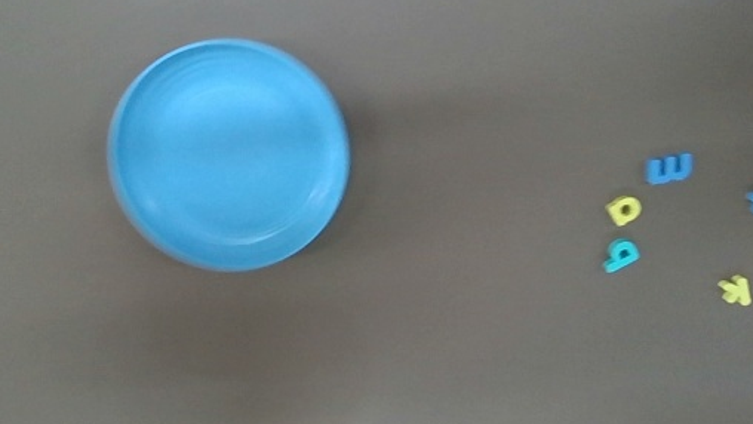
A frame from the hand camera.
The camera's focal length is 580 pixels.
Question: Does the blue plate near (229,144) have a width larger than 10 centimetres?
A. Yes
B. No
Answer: A. Yes

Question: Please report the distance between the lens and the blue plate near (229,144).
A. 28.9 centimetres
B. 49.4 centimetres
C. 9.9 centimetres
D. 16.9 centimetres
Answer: B. 49.4 centimetres

